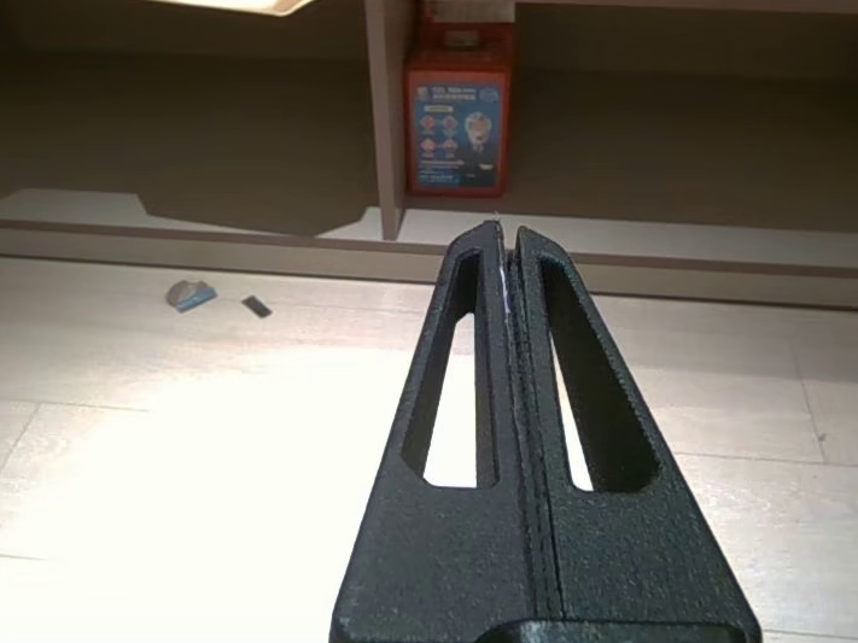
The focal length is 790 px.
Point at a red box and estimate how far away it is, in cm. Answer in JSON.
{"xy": [463, 56], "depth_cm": 102.5}
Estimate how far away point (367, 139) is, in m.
1.225
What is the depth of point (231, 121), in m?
1.265
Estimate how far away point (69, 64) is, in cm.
141.2
